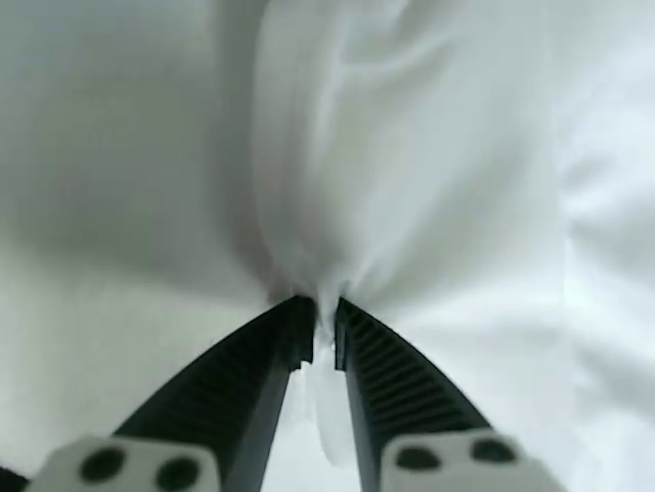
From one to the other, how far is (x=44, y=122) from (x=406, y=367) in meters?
0.094

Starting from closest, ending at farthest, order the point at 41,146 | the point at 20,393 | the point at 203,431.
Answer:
the point at 203,431 < the point at 41,146 < the point at 20,393

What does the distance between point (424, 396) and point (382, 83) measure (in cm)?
6.6

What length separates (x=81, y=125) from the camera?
10.1 cm

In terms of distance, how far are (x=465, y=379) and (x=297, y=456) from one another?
0.191ft

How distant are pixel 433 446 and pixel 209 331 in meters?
0.068

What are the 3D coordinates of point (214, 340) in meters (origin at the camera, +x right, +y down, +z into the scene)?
(-0.029, 0.027, 0.125)

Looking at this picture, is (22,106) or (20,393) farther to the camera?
(20,393)

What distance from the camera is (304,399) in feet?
0.454

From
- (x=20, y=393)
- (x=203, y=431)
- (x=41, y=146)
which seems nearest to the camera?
(x=203, y=431)

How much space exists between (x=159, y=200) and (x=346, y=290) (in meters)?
0.052

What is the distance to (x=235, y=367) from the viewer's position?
99 mm

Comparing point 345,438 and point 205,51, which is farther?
point 345,438

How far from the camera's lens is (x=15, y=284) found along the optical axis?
0.118 meters

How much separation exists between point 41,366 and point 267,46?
106 millimetres

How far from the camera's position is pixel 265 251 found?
4.70 inches

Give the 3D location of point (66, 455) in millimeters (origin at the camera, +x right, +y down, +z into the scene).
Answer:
(-40, 34, 73)

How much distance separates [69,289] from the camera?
0.387ft

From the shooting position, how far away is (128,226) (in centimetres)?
11.0

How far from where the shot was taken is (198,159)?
0.345ft

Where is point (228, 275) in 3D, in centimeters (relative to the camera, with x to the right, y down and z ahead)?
(-2.4, 0.9, 11.9)

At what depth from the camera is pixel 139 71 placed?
9.6cm

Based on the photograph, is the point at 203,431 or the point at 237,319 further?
the point at 237,319
